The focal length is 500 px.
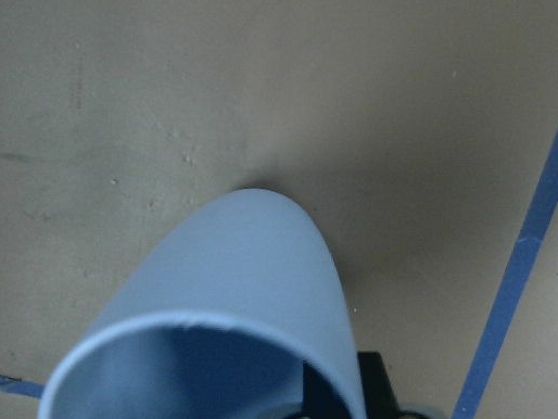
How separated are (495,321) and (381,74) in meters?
0.117

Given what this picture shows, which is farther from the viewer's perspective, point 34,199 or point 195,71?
point 34,199

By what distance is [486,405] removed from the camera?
9.00 inches

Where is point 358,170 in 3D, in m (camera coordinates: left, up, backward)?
(-0.032, 0.016, -0.202)

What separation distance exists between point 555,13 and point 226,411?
0.609 ft

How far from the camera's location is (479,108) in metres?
0.188

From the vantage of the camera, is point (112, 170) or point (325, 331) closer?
point (325, 331)

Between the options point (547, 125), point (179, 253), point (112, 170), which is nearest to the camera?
point (179, 253)

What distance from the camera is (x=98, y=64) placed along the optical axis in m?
0.202

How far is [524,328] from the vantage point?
21.4 centimetres

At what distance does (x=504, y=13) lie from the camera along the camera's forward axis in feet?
0.580

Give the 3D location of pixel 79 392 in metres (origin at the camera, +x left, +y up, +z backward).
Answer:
(0.055, -0.050, -0.143)

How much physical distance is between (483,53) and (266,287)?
12.0 centimetres

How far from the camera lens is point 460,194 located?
200mm

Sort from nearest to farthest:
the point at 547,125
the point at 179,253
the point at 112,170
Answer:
the point at 179,253
the point at 547,125
the point at 112,170

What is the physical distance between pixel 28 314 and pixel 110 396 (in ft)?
0.367

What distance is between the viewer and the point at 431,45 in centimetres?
18.3

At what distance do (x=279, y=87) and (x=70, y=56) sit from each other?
8.4cm

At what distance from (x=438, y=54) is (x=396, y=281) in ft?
0.309

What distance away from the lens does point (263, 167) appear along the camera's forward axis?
0.678 ft

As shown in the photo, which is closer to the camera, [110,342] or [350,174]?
[110,342]

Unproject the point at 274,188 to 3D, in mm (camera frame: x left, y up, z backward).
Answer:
(2, 9, -209)

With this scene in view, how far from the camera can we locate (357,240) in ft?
0.693
